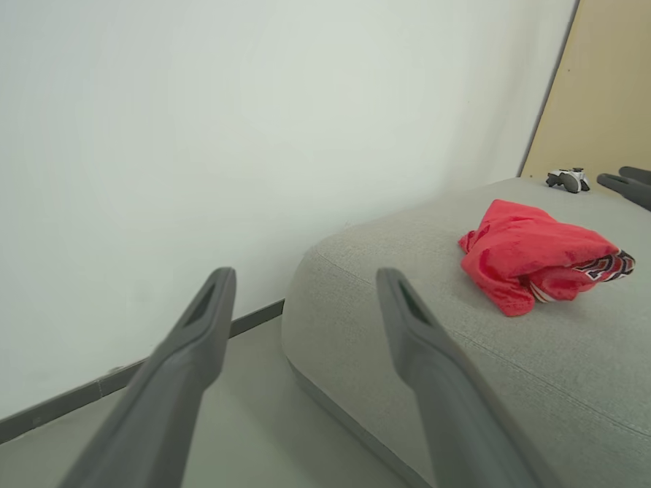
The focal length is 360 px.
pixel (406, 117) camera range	105.8 centimeters
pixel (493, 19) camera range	119.2 centimeters
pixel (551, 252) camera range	41.8 centimeters
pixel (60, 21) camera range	44.9 centimeters
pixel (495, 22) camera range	121.3 centimeters
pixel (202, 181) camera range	67.8 centimeters
